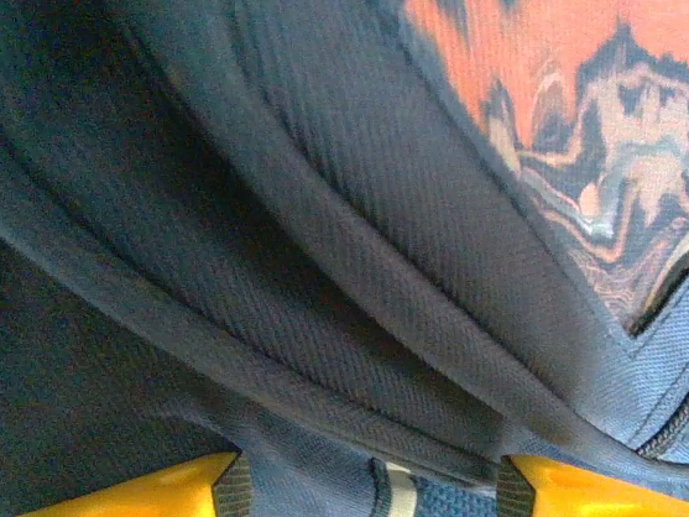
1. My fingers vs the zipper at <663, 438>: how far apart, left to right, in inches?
2.9 in right
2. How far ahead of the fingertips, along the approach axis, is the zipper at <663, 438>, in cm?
2.7 cm
